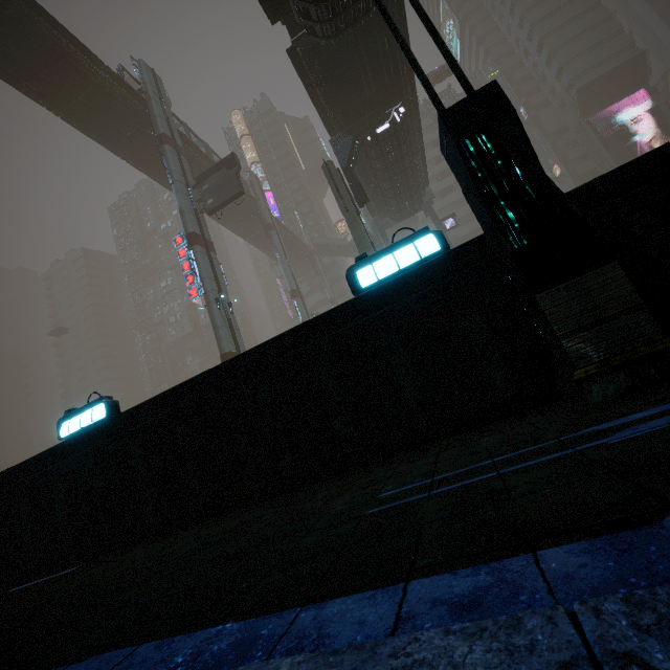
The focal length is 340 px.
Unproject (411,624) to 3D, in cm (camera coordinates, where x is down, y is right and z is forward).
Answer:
(79, 21, 92)

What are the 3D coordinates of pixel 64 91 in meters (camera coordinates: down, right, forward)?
(-17.47, -19.43, 24.05)

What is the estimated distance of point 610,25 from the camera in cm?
4900

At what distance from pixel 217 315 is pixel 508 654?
22320mm

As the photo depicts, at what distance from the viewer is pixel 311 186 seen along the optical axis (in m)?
75.2

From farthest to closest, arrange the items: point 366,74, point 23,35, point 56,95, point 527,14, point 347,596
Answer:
point 527,14
point 56,95
point 23,35
point 366,74
point 347,596

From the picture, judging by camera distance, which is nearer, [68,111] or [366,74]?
[366,74]

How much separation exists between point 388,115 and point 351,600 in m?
24.5

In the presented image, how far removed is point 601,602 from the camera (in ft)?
2.35

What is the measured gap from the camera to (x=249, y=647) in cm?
111

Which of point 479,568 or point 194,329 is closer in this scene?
point 479,568

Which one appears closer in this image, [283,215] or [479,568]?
[479,568]

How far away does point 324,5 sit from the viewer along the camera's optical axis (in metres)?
11.8

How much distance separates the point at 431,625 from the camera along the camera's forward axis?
0.88 m

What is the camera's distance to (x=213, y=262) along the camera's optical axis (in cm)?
2341

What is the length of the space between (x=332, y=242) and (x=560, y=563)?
5788cm

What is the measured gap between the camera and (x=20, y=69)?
22078 mm

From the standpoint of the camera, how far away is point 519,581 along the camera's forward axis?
92 cm

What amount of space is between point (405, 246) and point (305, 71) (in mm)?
18487

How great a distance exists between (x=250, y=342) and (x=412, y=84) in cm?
6444

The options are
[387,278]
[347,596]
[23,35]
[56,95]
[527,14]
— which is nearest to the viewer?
[347,596]

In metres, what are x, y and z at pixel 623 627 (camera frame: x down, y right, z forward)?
(0.56, 0.55, 0.64)

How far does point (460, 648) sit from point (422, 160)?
104 feet
